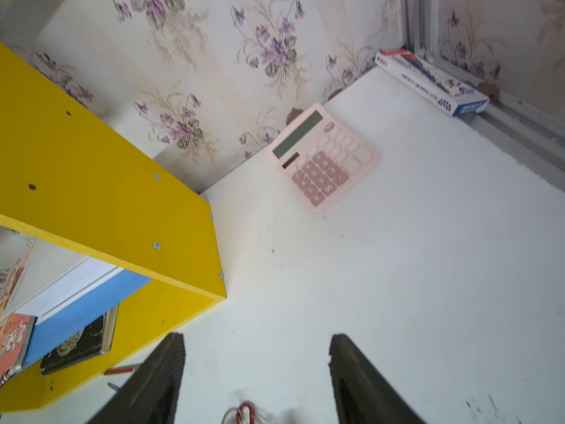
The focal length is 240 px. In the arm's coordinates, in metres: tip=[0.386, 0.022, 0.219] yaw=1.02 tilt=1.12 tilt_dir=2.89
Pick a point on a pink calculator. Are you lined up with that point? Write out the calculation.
Pink calculator: at (321, 155)
Going straight down, the gripper lands at: (361, 365)
Offset right in the image ~ 0.006 m (measured in the arm's xy plane; from this camera angle, the point appears left of the landing spot)
Offset up in the image ~ 0.262 m
Image right, in the arm's axes = (cos(yaw), sin(yaw)) = (cos(1.02), sin(1.02)) = (0.523, 0.852)
Image up, in the arm's axes = (-sin(yaw), cos(yaw)) = (-0.852, 0.523)
Move = offset right * image right + offset up * image up = 0.006 * (0.523, 0.852) + 0.262 * (-0.852, 0.523) = (-0.220, 0.142) m
New position = tip + move = (0.386, 0.022) + (-0.220, 0.142) = (0.166, 0.164) m
Distance to move = sqrt((-0.220)**2 + 0.142**2) = 0.262 m
Lined up (within 0.02 m)? 0.262 >= 0.02, so no
